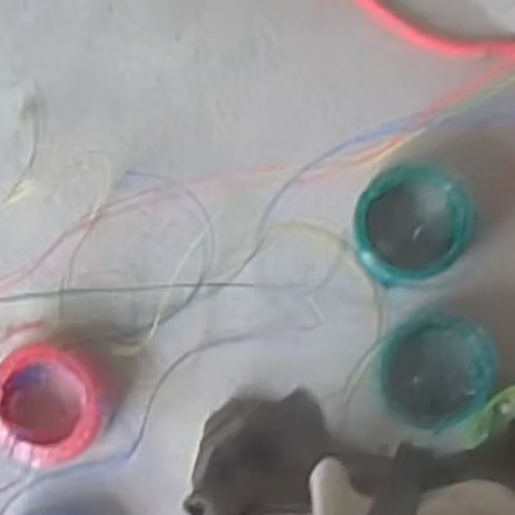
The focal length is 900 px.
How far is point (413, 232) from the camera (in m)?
1.349
